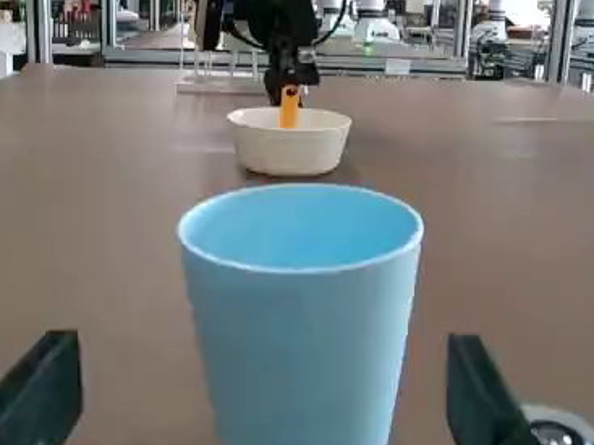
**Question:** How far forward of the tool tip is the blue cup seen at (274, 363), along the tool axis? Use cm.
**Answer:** around 1.9 cm

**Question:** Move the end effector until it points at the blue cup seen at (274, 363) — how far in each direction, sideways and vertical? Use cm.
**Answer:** right: 0.1 cm and down: 1.6 cm

